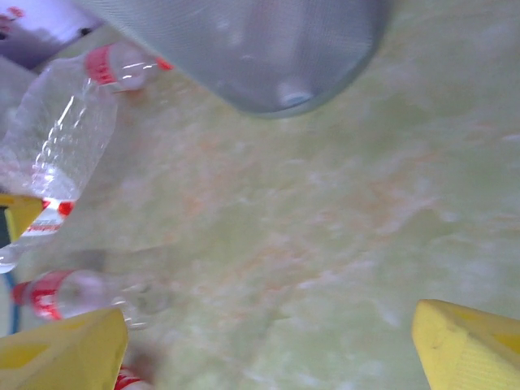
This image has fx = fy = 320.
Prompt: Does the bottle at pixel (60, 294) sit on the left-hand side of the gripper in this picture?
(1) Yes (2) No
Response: 1

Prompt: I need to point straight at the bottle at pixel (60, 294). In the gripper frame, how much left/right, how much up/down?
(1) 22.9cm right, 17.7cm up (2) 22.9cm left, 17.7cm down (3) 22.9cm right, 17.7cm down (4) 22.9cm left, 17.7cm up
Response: 2

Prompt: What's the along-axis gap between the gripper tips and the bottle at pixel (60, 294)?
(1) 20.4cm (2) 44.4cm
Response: 1

